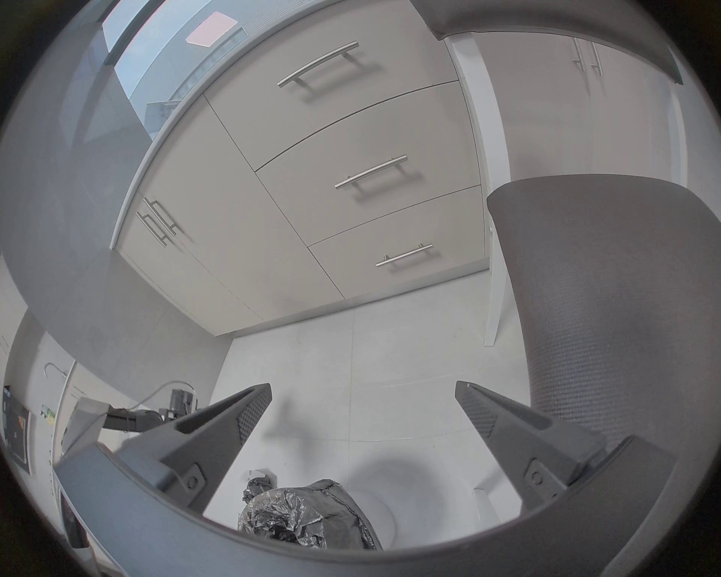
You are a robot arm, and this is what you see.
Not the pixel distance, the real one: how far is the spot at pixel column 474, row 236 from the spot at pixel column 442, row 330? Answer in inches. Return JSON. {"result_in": 11.1}
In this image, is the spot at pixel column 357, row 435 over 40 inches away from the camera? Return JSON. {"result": false}
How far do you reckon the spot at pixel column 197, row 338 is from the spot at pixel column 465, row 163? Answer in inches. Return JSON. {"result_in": 48.4}
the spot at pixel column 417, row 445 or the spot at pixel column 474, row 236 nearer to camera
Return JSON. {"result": "spot at pixel column 417, row 445"}
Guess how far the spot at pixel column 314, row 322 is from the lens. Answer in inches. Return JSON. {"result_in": 31.5}
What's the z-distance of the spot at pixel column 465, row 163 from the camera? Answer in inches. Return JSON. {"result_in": 13.1}
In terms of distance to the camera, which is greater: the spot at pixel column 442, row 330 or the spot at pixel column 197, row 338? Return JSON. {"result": "spot at pixel column 197, row 338"}
